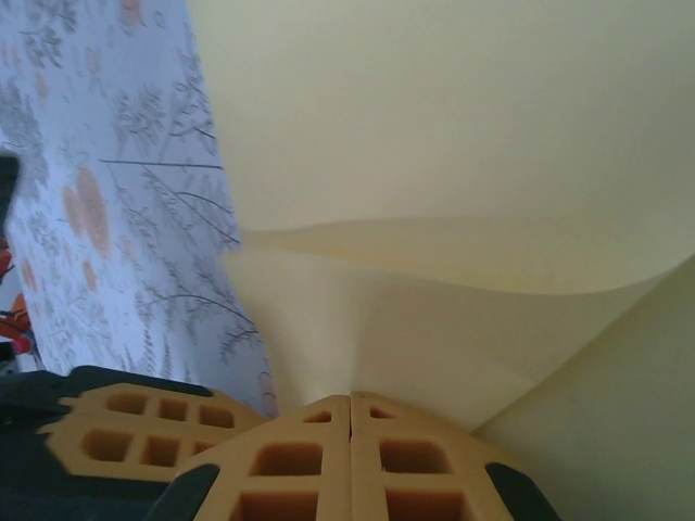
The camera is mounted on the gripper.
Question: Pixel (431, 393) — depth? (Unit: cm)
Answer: 8.0 cm.

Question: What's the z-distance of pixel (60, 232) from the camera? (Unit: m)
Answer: 0.281 m.

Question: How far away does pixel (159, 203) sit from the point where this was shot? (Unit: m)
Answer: 0.154 m.

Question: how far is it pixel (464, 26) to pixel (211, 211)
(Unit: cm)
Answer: 9.0 cm.

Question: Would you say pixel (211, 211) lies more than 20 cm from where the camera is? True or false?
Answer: False.

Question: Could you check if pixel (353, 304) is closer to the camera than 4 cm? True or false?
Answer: False.

